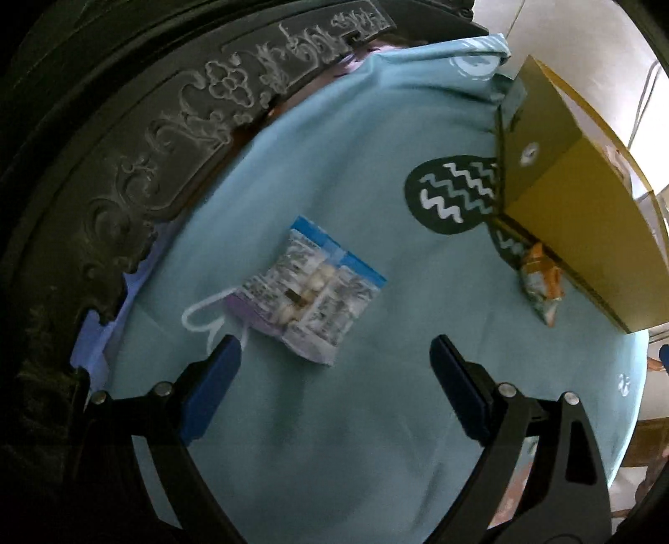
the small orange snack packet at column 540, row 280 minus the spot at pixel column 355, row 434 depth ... 3 centimeters.
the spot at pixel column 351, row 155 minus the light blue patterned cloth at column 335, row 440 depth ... 7 centimeters.
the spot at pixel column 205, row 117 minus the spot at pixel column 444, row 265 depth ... -6 centimeters.
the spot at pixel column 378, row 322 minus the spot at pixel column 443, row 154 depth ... -6 centimeters.
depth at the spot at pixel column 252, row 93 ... 13 centimeters.
